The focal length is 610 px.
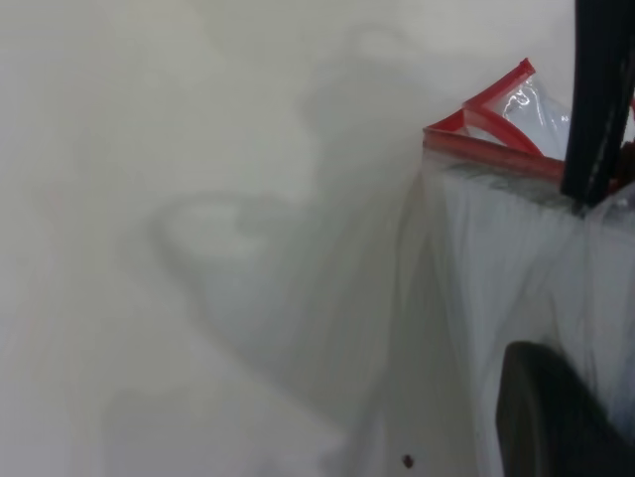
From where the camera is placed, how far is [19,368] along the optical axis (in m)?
0.223

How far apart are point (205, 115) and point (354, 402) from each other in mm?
166

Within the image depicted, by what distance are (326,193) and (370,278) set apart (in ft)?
0.169

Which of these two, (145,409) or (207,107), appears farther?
(207,107)

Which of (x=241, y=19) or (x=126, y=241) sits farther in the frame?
(x=241, y=19)

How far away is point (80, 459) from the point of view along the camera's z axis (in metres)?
0.209

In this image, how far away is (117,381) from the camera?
22.7 centimetres

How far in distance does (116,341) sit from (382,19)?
0.267m

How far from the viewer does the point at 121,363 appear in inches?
9.08

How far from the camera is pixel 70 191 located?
0.272 meters

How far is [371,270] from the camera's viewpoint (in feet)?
0.906

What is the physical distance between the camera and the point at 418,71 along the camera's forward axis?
14.46 inches

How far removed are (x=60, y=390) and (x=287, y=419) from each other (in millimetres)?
83

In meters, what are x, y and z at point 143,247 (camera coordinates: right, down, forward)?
(-0.078, 0.001, 0.262)

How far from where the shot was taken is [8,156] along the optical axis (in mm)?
278

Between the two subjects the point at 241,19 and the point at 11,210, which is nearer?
the point at 11,210

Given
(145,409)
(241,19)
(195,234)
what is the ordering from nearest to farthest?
(145,409)
(195,234)
(241,19)

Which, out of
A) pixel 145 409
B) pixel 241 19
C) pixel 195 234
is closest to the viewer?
pixel 145 409

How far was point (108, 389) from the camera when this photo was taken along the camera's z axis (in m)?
0.224

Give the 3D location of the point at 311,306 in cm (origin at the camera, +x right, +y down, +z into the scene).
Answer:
(-0.6, 2.6, 26.0)

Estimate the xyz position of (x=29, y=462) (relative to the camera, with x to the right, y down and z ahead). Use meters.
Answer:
(-0.099, 0.073, 0.205)

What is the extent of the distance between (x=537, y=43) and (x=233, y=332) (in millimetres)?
293

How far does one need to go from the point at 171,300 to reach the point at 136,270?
0.020 metres
